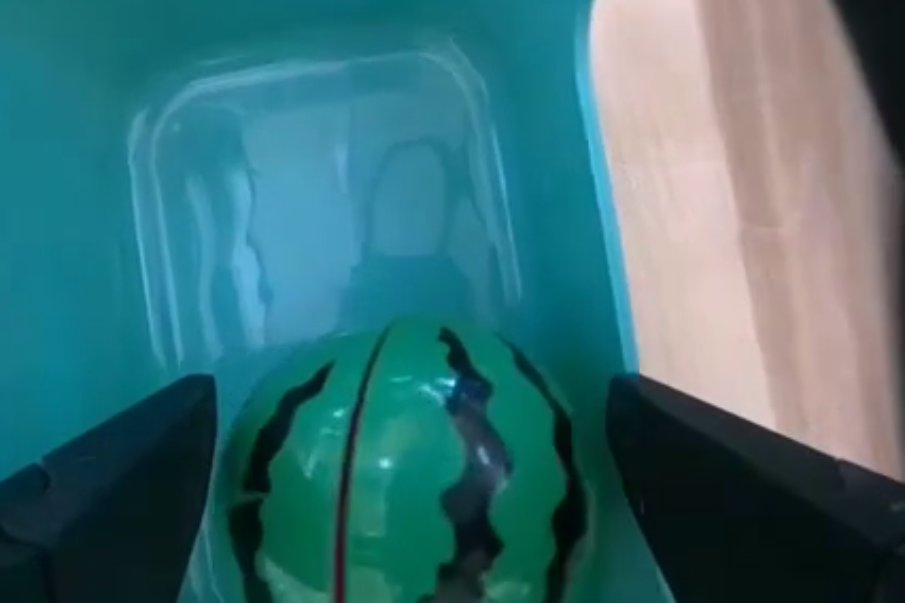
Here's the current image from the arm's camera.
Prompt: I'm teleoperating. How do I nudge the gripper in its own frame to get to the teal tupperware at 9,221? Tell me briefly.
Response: That's 69 millimetres left, 27 millimetres up and 16 millimetres forward.

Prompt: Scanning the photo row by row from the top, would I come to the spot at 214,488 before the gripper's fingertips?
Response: No.

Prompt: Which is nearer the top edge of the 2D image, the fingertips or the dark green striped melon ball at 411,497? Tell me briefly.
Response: The fingertips are closer to the top edge than the dark green striped melon ball at 411,497.

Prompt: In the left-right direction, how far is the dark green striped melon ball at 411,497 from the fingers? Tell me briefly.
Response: For the dark green striped melon ball at 411,497: 3 millimetres left.

